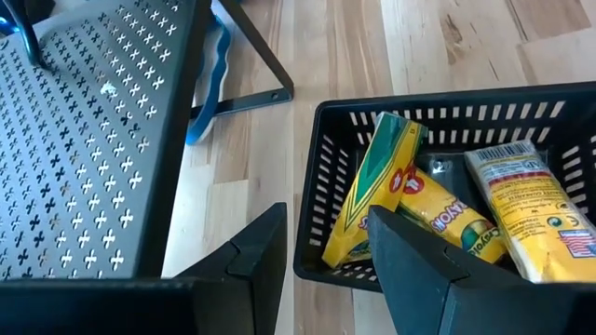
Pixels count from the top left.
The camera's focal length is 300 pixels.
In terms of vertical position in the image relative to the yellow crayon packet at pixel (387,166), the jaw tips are further down.
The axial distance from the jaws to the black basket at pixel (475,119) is 8 centimetres.
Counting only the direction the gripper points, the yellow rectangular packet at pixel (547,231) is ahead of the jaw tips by 2 centimetres.
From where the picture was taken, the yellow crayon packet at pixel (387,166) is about 16 centimetres away.
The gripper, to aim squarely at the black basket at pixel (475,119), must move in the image up.
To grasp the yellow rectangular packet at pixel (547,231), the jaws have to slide right.
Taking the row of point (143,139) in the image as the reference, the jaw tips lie below it.
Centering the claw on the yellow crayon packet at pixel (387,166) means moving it 4 centimetres to the right and 0 centimetres up.
